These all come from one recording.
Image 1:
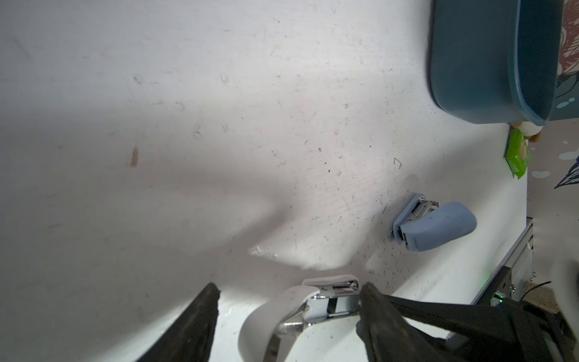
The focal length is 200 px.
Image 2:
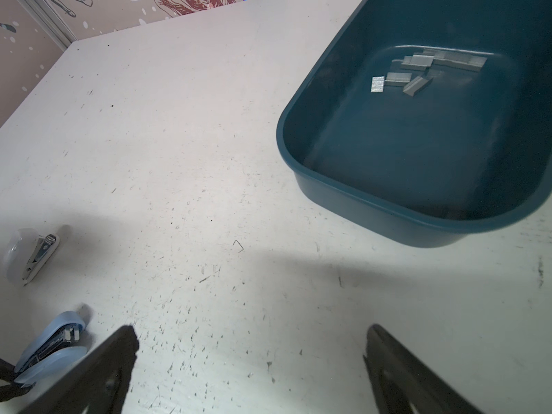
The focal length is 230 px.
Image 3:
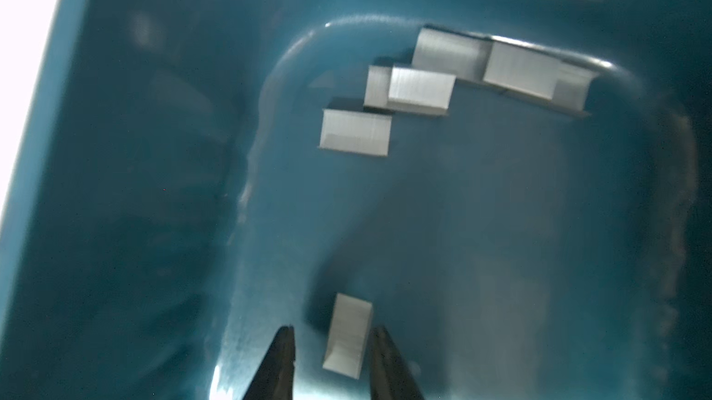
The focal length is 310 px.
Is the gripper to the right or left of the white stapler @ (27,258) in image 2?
right
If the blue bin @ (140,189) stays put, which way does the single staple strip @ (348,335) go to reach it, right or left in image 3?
left
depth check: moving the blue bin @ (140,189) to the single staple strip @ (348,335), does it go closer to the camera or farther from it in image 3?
farther
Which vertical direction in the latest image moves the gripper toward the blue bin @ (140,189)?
up
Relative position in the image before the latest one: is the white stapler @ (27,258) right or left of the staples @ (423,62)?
left
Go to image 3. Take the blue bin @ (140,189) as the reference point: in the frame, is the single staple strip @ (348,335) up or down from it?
down
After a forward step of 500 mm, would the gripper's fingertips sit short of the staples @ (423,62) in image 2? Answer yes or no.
no
